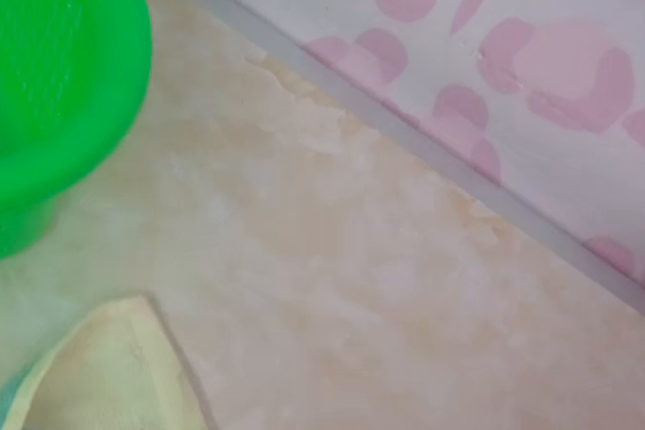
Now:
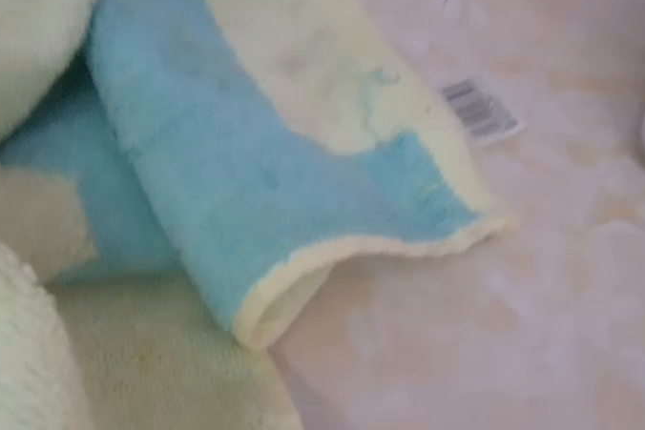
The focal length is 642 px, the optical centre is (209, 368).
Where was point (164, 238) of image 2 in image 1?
out of view
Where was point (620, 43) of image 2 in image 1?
out of view
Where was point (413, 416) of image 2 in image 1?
out of view
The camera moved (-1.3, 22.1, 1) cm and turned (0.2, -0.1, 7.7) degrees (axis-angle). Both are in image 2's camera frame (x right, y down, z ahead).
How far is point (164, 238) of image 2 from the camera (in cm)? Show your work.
Match in image 1: out of view, so can't triangulate
Depth by eye ≈ 17.5 cm
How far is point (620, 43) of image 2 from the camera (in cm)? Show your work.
Match in image 1: out of view, so can't triangulate
Depth by eye ≈ 25.4 cm
